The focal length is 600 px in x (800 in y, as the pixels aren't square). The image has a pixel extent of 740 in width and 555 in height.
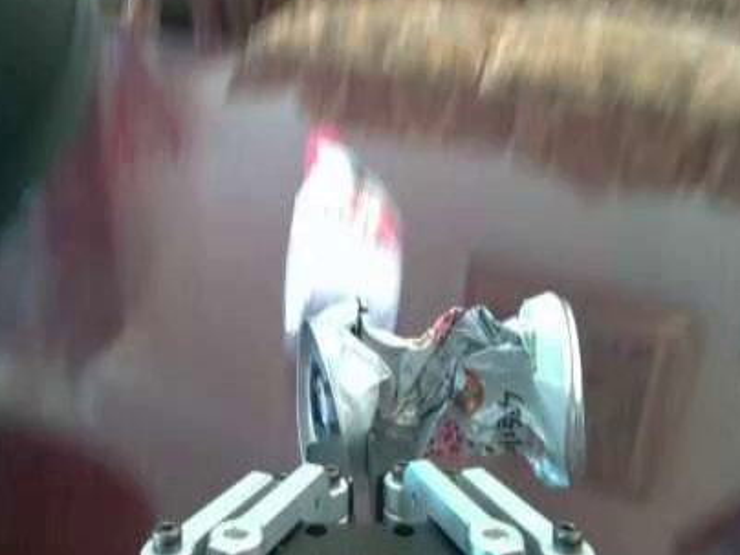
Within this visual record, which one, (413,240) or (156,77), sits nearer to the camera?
(413,240)

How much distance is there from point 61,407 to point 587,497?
0.997 feet

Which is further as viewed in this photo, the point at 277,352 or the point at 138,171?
the point at 138,171

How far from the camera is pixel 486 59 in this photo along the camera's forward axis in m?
1.259

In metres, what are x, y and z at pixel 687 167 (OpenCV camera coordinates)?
(0.358, -0.095, 0.706)

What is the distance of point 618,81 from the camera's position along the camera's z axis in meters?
1.141

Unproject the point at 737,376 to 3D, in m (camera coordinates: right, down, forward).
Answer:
(0.244, 0.049, 0.421)

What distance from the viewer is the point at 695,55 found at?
118.8 cm

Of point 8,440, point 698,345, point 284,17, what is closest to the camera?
point 8,440

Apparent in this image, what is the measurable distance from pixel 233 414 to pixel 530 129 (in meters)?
0.553

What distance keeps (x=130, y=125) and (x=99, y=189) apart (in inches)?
6.19

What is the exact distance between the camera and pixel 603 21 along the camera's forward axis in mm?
1394

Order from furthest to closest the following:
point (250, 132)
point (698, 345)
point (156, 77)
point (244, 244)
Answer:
point (156, 77) → point (250, 132) → point (244, 244) → point (698, 345)

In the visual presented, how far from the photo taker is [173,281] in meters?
0.458

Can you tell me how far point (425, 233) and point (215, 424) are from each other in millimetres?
263

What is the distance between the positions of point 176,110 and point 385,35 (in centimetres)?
65.5

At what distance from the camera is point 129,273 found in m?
0.461

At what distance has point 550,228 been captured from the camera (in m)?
0.571

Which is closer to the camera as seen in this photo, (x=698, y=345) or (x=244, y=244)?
(x=698, y=345)

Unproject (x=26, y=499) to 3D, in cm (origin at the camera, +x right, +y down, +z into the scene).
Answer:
(-17.9, 8.7, 29.6)

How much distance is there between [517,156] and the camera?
70.3cm

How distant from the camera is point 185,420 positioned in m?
0.348

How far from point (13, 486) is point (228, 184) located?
1.122 ft
